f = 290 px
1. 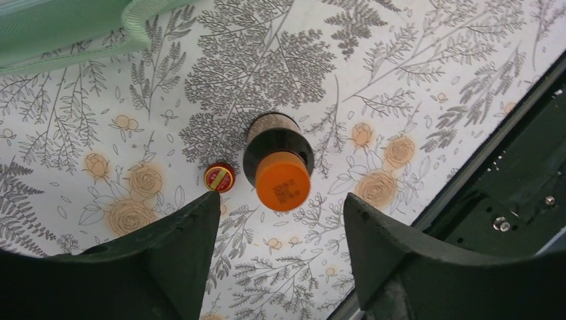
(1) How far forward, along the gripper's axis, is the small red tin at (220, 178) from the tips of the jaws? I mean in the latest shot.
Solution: roughly 6.1 centimeters
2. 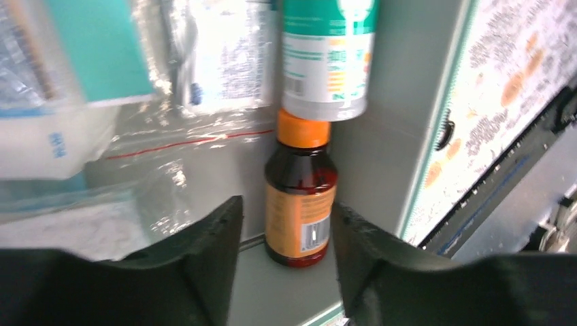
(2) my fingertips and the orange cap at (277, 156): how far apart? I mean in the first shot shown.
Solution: roughly 2.2 centimeters
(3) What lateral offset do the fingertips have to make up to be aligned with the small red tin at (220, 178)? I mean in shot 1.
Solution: 5.1 centimeters left
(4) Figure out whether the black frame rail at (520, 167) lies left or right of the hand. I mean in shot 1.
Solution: right
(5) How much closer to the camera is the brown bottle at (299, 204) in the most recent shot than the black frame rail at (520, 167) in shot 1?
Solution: 10.1 centimeters
